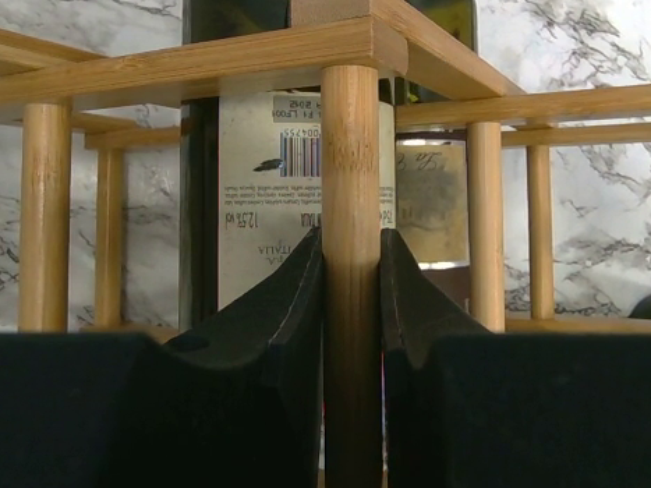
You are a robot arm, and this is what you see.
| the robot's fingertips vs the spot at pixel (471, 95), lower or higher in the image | lower |
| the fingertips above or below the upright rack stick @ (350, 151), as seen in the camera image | below |
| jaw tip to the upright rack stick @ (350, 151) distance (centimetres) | 3.5 |
